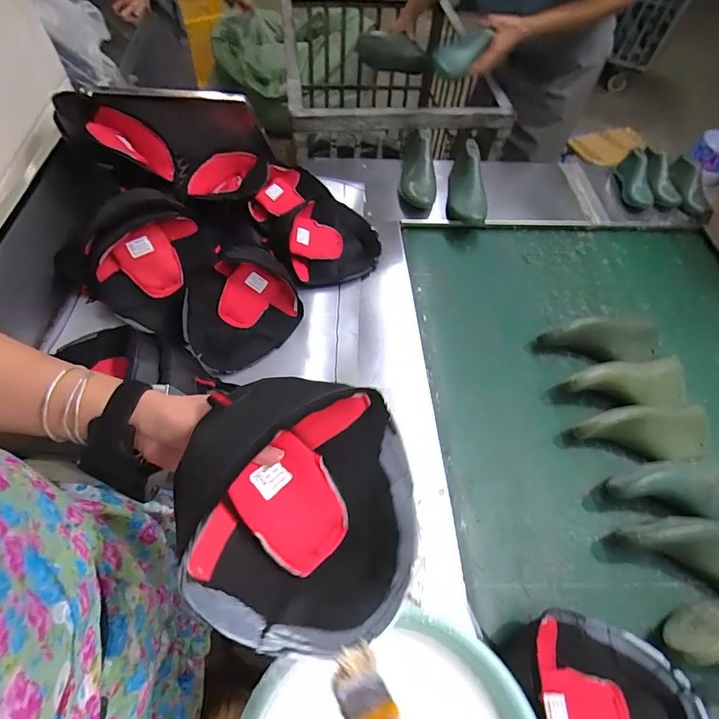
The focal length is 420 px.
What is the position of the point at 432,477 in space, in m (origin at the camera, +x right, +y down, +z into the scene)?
(0.116, 0.187, 0.659)

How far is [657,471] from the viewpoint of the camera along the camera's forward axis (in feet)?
2.112

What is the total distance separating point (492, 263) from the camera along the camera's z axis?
0.955m

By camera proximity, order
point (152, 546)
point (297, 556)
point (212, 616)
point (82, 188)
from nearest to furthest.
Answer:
point (212, 616)
point (297, 556)
point (152, 546)
point (82, 188)

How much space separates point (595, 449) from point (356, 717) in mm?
620

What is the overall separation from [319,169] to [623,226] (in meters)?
0.787

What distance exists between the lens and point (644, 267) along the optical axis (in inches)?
38.69

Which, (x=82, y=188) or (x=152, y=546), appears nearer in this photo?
(x=152, y=546)

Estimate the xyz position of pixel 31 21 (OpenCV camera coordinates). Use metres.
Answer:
(-0.523, -0.539, 0.662)

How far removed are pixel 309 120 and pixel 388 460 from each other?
0.983 m

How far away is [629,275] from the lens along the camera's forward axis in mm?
980

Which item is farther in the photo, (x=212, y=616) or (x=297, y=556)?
(x=297, y=556)

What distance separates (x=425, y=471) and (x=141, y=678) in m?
0.438

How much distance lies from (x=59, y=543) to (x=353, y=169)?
40.69 inches

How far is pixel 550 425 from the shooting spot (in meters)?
0.762

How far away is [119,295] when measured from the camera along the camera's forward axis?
680mm

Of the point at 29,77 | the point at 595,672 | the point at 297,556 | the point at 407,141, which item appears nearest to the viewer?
the point at 297,556

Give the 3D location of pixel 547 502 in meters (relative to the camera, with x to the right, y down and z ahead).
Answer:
(0.309, 0.234, 0.681)

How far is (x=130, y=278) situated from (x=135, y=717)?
0.583 metres

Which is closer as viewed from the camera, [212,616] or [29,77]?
[212,616]

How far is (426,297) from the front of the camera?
899 millimetres

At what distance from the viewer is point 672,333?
90.6cm

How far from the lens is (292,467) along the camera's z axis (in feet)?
1.143
